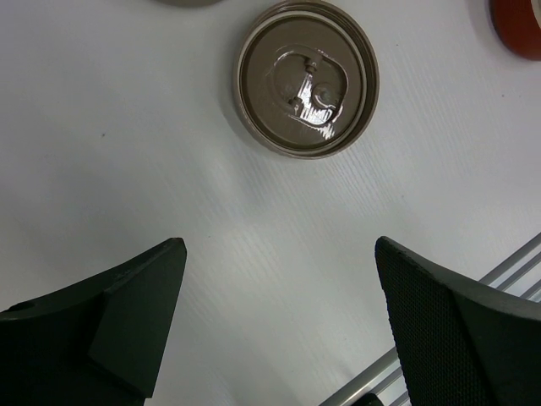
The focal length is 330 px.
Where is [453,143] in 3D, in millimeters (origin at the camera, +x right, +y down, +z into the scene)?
(168, -57, 308)

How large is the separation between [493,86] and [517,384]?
0.33 meters

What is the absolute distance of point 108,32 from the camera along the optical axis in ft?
0.72

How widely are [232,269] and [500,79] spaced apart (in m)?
0.31

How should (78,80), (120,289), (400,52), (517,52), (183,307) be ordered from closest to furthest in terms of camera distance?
(120,289), (78,80), (183,307), (400,52), (517,52)

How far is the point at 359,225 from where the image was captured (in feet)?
0.96

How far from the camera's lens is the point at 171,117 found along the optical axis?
9.40 inches

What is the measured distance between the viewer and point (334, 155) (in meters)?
0.28

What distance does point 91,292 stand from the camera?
85 mm

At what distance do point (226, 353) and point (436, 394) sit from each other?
8.47 inches

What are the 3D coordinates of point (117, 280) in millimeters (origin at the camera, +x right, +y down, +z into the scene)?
(-46, 22, 95)

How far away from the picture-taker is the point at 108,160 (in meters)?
0.23

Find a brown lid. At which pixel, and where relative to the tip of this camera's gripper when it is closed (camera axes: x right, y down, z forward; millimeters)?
[306, 78], offset (24, -117, 108)

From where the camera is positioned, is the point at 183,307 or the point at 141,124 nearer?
the point at 141,124

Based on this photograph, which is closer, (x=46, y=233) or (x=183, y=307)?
(x=46, y=233)

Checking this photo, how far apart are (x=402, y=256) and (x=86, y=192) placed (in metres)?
0.21

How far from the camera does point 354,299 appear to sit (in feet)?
0.99

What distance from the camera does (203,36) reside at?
237mm
